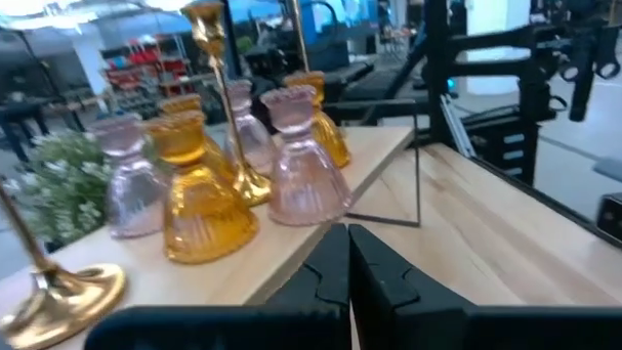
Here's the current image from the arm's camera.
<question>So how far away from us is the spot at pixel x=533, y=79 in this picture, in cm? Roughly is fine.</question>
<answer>Around 73 cm.</answer>
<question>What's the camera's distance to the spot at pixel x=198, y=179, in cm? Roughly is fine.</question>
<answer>Around 23 cm.</answer>
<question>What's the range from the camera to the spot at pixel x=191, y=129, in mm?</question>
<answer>Around 222 mm.</answer>
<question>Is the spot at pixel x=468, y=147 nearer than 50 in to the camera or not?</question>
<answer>Yes.</answer>
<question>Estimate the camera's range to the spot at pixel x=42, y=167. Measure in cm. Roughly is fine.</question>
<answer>Around 38 cm.</answer>
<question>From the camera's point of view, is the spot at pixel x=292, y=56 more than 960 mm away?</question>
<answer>No.</answer>
